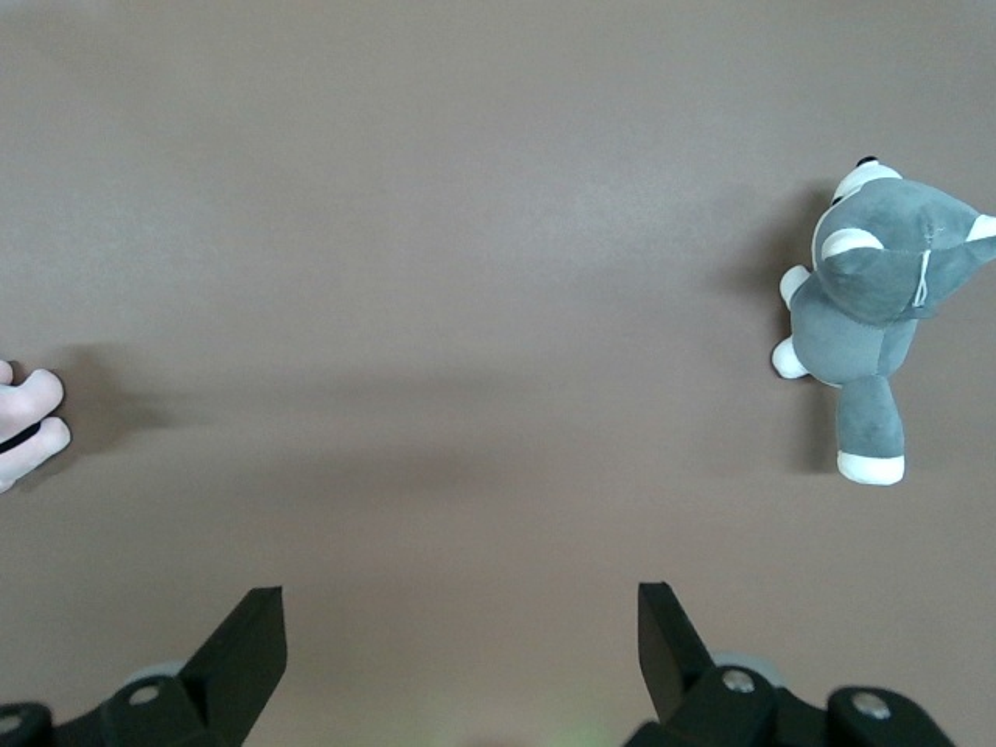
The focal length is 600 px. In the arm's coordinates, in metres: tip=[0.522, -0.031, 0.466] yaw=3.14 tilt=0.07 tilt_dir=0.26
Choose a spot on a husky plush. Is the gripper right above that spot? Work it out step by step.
Husky plush: at (897, 245)
Going straight down, the gripper lands at: (517, 372)
Offset right in the image ≈ 0.290 m
Offset up in the image ≈ 0.113 m
Image right, in the arm's axes = (cos(yaw), sin(yaw)) = (cos(3.14), sin(3.14)) = (-1.000, 0.002)
Image up, in the arm's axes = (-sin(yaw), cos(yaw)) = (-0.002, -1.000)
Move = offset right * image right + offset up * image up = 0.290 * (-1.000, 0.002) + 0.113 * (-0.002, -1.000) = (-0.290, -0.112) m
Target = tip + move = (0.522, -0.031) + (-0.290, -0.112) = (0.232, -0.143) m
Distance to move = sqrt((-0.290)^2 + (-0.112)^2) = 0.311 m
Lined up (within 0.02 m)? 0.311 >= 0.02, so no
